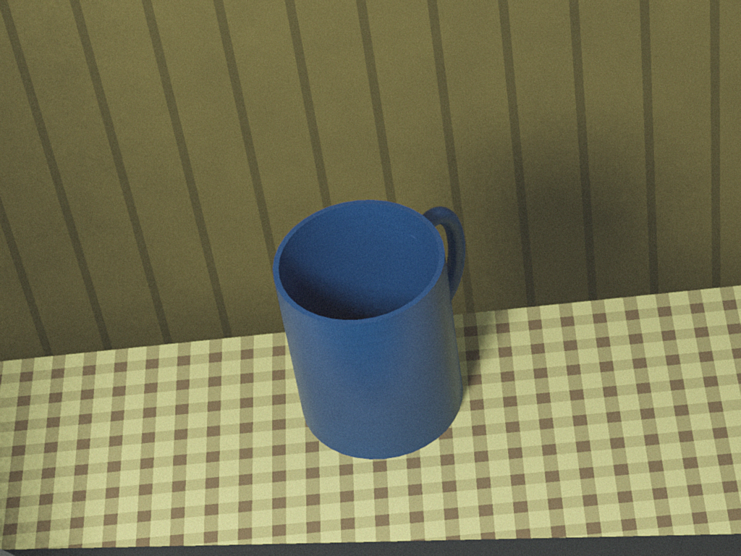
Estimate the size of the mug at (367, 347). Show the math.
True span ≈ 14.2 cm
Edge pixels: (365, 458), (370, 200)
Span in the image = √((370 − 365)² + (458 − 200)²) = 258 px
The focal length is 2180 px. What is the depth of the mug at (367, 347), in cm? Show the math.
Depth = focal length × true span ÷ span in the image = 2180 × 14.2 ÷ 258 = 120.0 cm
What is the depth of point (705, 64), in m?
1.56
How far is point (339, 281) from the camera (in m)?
1.22
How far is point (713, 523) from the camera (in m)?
1.14
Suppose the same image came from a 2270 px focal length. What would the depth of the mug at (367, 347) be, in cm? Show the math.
Depth = focal length × true span ÷ span in the image = 2270 × 14.2 ÷ 258 = 124.9 cm
